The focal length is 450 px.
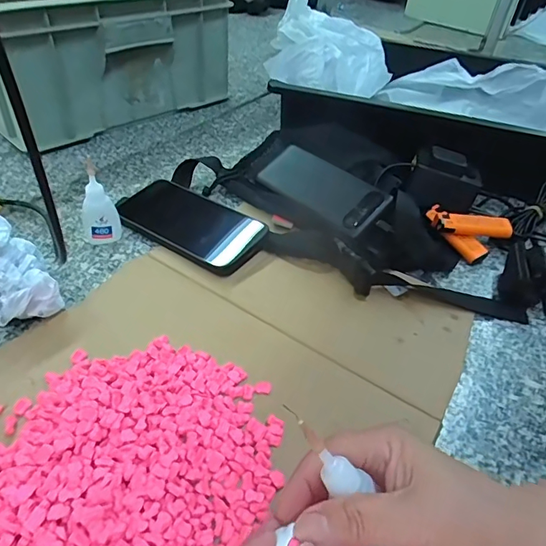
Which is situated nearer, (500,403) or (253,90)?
(500,403)

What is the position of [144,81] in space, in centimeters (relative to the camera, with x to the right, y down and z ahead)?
(-18.3, -27.3, 64.7)

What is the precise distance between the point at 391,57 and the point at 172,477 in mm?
745

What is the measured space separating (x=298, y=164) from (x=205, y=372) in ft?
0.968

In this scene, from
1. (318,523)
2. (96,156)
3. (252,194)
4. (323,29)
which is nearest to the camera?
(318,523)

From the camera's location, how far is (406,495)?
8.32 inches

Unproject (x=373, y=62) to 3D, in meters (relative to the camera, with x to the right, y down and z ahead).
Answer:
(0.163, -0.344, 0.740)

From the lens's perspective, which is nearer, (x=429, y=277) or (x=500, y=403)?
(x=500, y=403)

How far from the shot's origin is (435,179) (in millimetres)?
530

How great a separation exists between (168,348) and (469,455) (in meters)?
0.236

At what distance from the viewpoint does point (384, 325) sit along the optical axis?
403 millimetres

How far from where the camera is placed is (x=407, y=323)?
40.6 cm

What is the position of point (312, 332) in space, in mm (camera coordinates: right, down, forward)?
(34, 51, 389)

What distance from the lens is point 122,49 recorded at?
579mm

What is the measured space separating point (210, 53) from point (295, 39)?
0.455 feet

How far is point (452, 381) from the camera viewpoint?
0.371 metres

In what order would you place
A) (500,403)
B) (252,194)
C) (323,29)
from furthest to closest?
(323,29) > (252,194) > (500,403)

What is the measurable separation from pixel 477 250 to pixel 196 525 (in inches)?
15.07

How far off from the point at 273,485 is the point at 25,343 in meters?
0.226

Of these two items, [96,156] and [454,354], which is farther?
[96,156]

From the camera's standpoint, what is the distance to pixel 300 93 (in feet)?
1.900

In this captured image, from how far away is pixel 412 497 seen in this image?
20.9cm

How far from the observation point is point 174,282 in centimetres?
43.3
